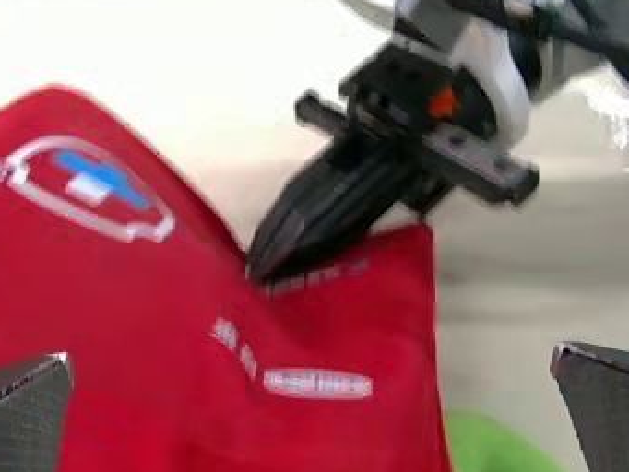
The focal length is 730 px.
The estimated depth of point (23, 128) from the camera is 9.6 inches.
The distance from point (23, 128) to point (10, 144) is 0.4 inches.
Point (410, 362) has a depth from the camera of 8.5 inches.
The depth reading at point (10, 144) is 9.3 inches.
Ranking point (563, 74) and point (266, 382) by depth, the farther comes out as point (563, 74).
